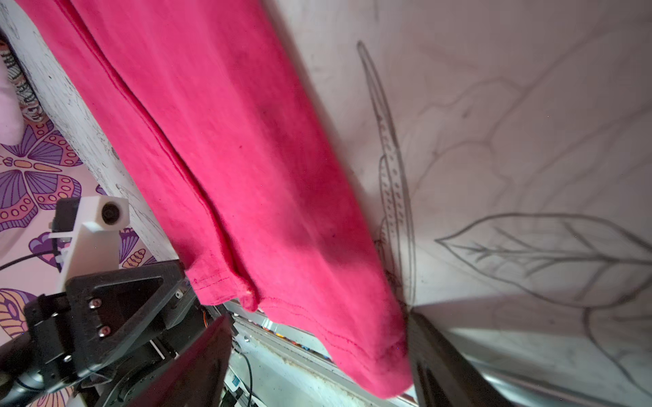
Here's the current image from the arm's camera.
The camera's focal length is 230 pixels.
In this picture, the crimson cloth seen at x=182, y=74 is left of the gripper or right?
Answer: left
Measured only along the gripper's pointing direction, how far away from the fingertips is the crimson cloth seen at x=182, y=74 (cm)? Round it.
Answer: 4
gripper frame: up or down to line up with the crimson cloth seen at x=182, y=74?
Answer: up
